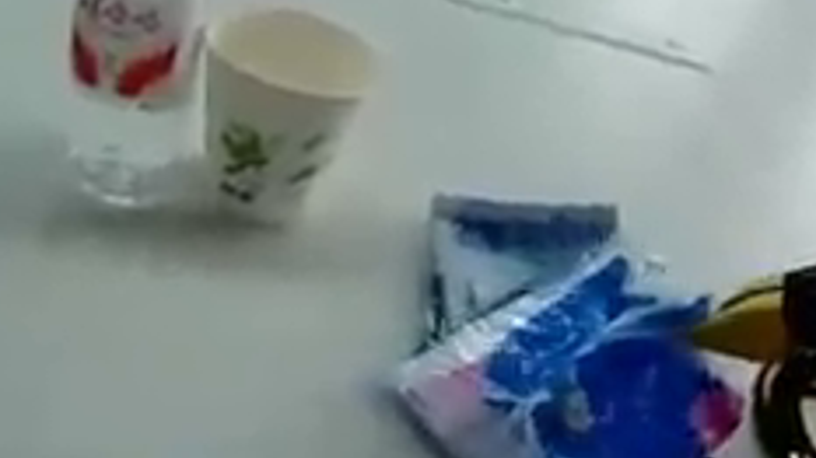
**Question:** If I crop a thin strip at a time from the right side, which of the small blue packet at pixel (x=576, y=403) or the paper cup stays in the picture longer?
**Answer:** the paper cup

**Question:** If the paper cup were moved to the other side of the small blue packet at pixel (x=576, y=403), which way would it travel in the picture, right or left?
**Answer:** right

